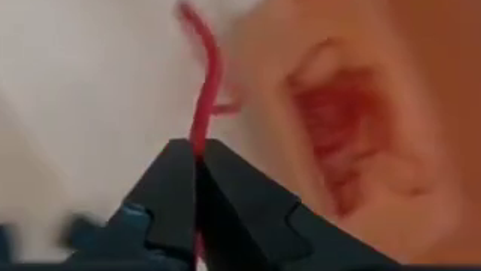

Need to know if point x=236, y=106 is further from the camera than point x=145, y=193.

Yes

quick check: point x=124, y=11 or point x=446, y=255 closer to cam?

Point x=124, y=11

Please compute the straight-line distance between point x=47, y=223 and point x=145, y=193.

18.5cm

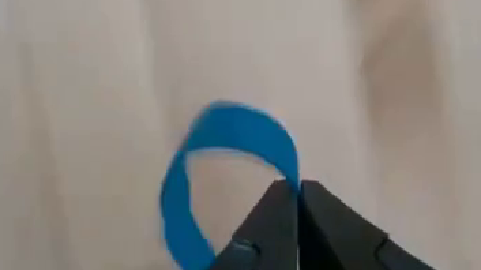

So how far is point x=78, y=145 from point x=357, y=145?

12.4cm

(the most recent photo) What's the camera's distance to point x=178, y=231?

19.2cm

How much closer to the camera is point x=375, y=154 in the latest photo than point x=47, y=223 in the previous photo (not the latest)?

3.2cm

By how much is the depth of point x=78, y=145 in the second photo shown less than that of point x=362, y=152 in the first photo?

14.8cm

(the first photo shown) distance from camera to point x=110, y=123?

26.0cm

